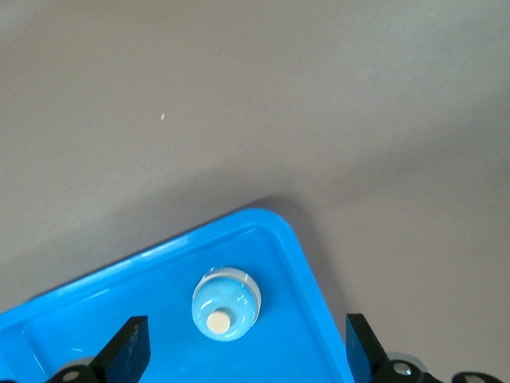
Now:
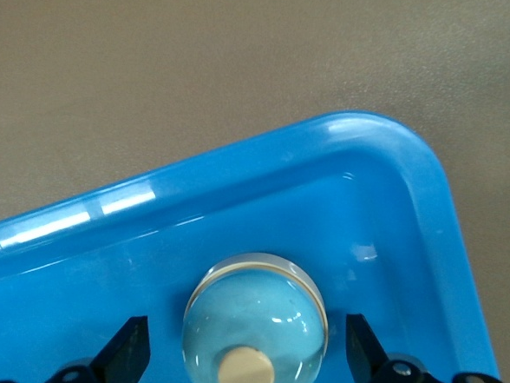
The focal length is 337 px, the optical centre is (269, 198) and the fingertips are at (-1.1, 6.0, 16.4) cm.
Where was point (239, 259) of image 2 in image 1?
[216, 271]
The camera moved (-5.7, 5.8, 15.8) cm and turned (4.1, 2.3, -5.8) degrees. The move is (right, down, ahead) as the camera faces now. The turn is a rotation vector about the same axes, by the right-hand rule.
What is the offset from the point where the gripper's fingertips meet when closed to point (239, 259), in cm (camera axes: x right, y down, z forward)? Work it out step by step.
Same point in image 1: (216, 271)
Lens distortion: small
With the camera's turn undone = (216, 271) rotated by (-4.1, -2.3, 5.8) degrees = (192, 291)
Disparity in x = 192 − 239 = -47 px
Pixels from centre = 192 − 269 = -77 px
Depth = (focal length × move right − pixels from centre × move ahead) ÷ disparity = (337 × (-5.7) − (-77) × 15.8) ÷ (-47) = (-1920.9 − (-1216.6)) ÷ (-47) = -704.3 ÷ (-47) = 15.0 cm
Right of the camera = (x − centre x) × depth ÷ focal length = (239 − 269) × 15.0 ÷ 337 = -1.3 cm
Down from the camera = (y − centre y) × depth ÷ focal length = (259 − 198) × 15.0 ÷ 337 = 2.7 cm
Offset = (right, down, depth) − fingertips = (-1.3, 2.7, 15.0) − (-1.1, 6.0, 16.4) = (-0.2, -3.3, -1.4) cm
Between the fingers? no
